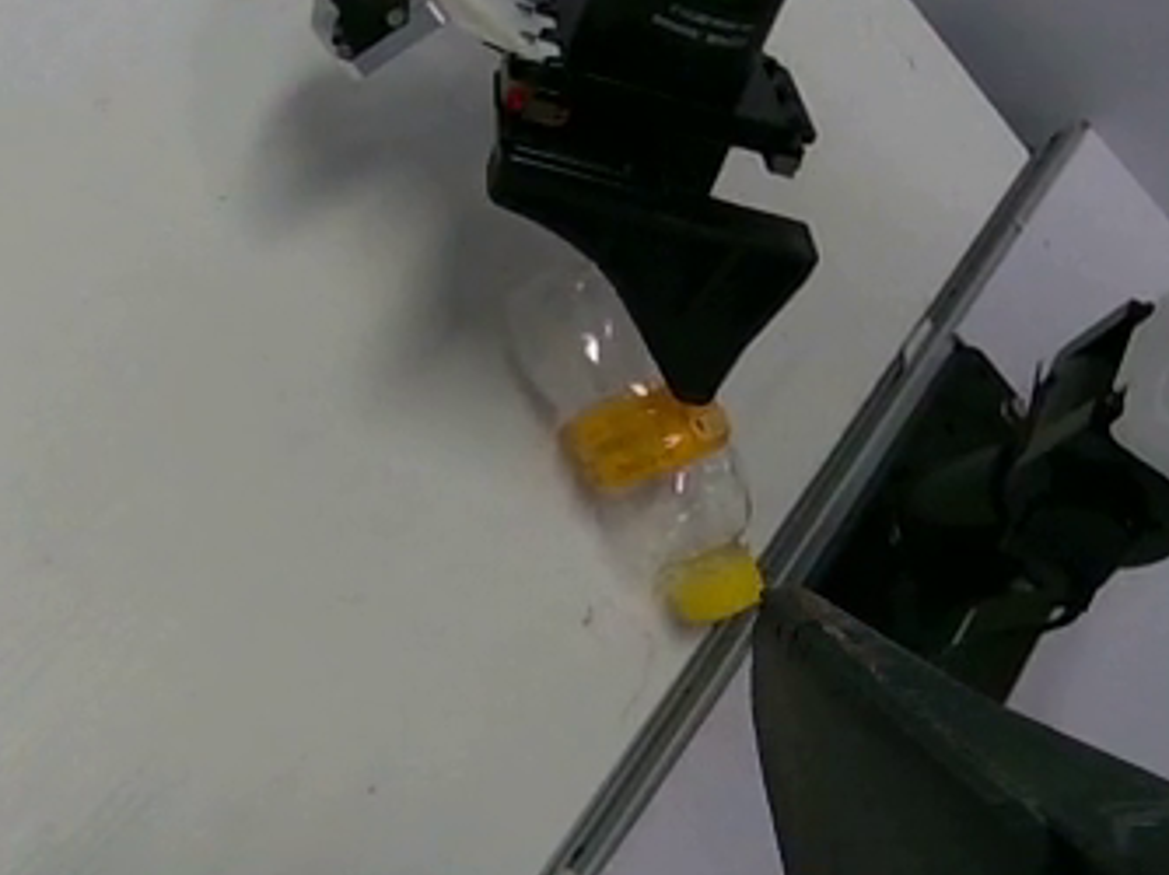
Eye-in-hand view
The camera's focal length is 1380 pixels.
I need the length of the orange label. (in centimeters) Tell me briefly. 5.6 centimetres end to end.
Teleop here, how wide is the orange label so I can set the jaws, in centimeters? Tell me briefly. The orange label: about 3.1 centimetres.
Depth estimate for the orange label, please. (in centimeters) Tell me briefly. About 49.2 centimetres from the camera.
